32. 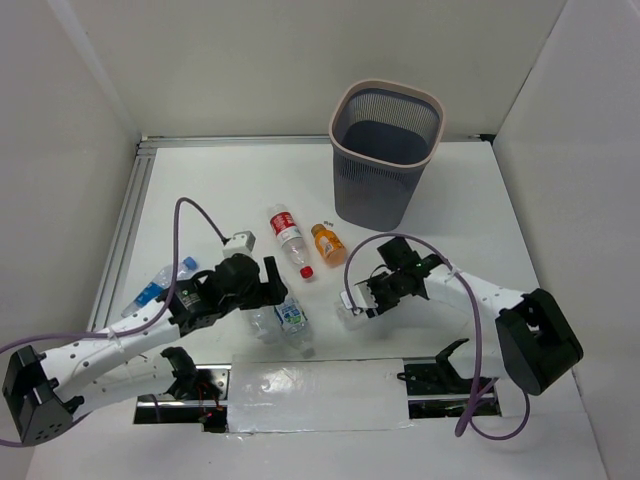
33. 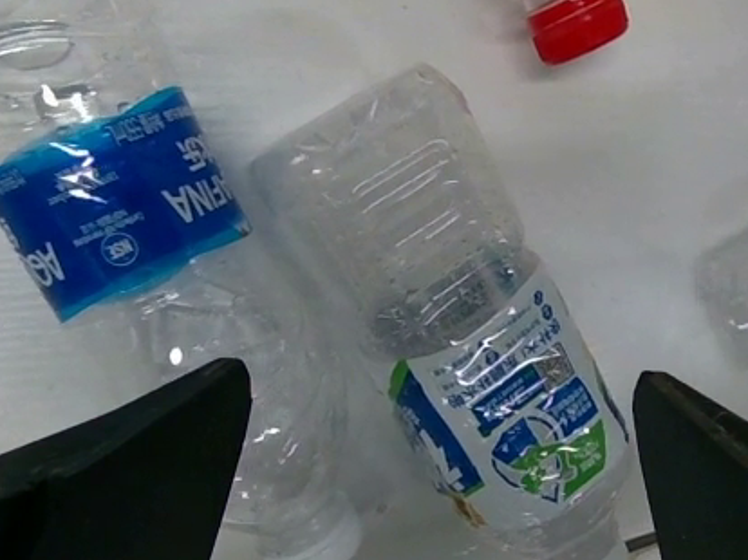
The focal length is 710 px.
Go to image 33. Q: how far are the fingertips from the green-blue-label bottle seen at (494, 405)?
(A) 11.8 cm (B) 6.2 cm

(B) 6.2 cm

